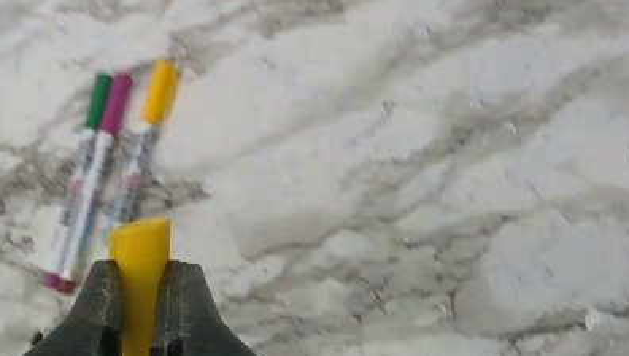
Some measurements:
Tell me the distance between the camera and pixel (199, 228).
The camera's distance to pixel (199, 228) comes out to 0.365 m.

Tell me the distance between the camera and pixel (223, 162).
The camera's distance to pixel (223, 162) comes out to 0.377 m.

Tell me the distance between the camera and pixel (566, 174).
The camera's distance to pixel (566, 174) comes out to 0.315 m.

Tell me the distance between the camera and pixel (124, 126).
The camera's distance to pixel (124, 126) comes out to 0.412 m.

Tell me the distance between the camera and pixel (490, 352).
The camera's distance to pixel (490, 352) comes out to 0.295 m.

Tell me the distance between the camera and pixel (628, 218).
The camera's distance to pixel (628, 218) comes out to 0.300 m.

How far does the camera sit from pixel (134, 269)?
The camera sees pixel (134, 269) at a depth of 0.132 m.

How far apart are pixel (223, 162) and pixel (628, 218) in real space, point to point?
The real-world distance between pixel (223, 162) and pixel (628, 218) is approximately 0.191 m.

